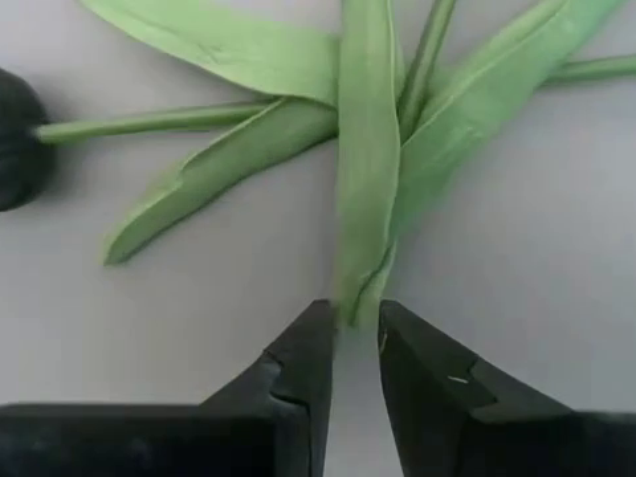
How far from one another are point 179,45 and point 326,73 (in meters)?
0.036

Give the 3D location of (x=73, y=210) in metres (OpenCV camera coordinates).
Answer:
(-0.074, -0.009, 0.129)

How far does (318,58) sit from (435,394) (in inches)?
3.07

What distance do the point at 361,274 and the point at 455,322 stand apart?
0.033m

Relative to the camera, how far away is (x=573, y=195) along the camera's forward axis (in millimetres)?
113

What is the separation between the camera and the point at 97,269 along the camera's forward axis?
0.132m

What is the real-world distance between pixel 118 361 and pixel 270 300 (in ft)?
0.184

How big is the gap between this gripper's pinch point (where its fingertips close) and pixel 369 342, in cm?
2.2

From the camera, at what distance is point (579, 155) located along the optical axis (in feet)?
0.362

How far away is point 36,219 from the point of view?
0.130 m

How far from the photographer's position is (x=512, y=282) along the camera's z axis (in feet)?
0.391

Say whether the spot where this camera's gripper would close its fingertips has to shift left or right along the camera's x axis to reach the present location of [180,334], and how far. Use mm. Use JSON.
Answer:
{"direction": "left", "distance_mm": 54}

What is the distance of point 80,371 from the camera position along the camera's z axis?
14.1cm

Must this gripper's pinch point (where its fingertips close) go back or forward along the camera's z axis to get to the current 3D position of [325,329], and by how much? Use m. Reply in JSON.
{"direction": "back", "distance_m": 0.024}

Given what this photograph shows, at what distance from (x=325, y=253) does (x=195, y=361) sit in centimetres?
5.5

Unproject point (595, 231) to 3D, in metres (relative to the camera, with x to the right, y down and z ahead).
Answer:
(0.074, -0.002, 0.114)

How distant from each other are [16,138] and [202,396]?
91mm

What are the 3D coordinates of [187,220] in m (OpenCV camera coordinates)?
(-0.039, -0.005, 0.126)

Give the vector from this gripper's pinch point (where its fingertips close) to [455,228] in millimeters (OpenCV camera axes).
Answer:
(27, -22, 9)

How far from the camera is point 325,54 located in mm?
102

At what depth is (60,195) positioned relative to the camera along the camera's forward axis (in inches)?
5.04

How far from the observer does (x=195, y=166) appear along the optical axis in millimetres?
117
